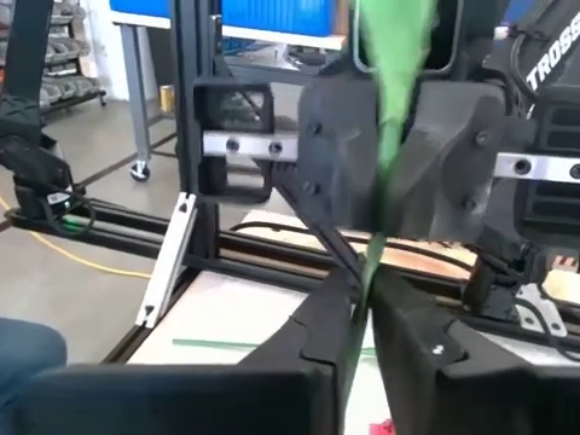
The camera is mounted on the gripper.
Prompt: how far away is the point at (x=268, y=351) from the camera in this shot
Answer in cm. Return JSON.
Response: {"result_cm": 6.2}

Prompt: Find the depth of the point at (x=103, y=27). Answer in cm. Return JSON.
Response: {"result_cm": 345.7}

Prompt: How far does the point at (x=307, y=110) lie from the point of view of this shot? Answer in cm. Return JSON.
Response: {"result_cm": 14.8}

